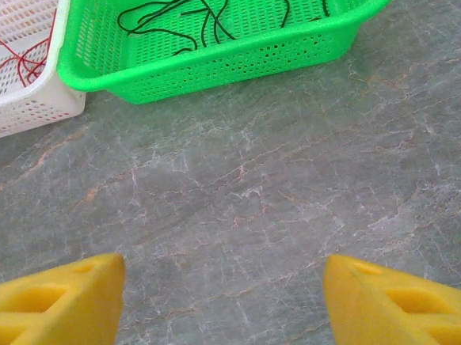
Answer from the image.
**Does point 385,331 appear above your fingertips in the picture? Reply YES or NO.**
NO.

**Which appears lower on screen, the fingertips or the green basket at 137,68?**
The fingertips are lower in the 2D image.

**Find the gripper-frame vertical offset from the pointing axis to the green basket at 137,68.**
0.012 meters up in the wrist view.

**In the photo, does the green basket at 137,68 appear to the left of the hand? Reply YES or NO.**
YES

